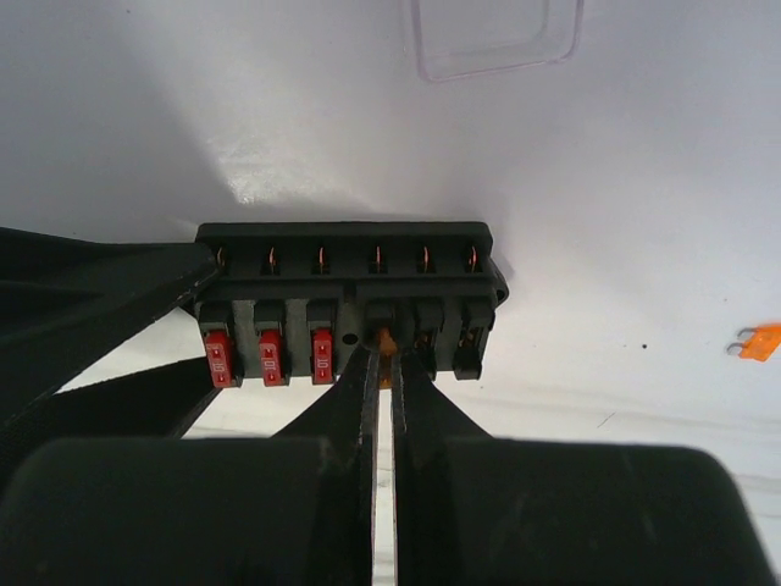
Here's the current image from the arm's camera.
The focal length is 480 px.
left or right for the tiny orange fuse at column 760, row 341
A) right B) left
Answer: A
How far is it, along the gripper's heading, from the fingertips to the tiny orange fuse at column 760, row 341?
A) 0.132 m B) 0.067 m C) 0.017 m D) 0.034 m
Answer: D
